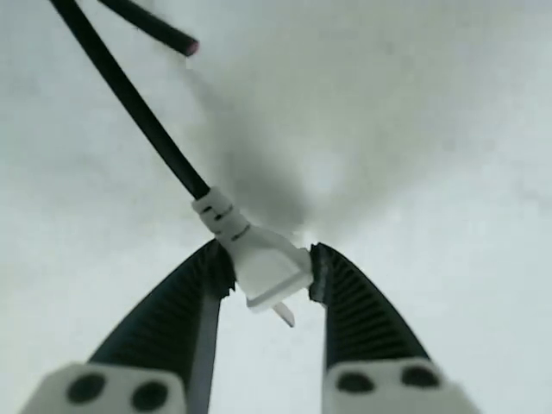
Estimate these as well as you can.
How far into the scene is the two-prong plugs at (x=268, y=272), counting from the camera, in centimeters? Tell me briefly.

The distance from the camera to the two-prong plugs at (x=268, y=272) is 12cm.

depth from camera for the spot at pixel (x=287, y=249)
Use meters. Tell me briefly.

The range from the camera to the spot at pixel (x=287, y=249) is 0.12m.

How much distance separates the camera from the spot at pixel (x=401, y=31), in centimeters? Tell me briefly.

The spot at pixel (x=401, y=31) has a depth from the camera of 11cm.

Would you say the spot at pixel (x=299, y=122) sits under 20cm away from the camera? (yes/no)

yes

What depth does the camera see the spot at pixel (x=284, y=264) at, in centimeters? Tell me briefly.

In this image, the depth of the spot at pixel (x=284, y=264) is roughly 12cm.

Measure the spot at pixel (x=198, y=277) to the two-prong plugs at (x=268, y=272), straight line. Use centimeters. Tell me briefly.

The spot at pixel (x=198, y=277) and the two-prong plugs at (x=268, y=272) sit about 2cm from each other.

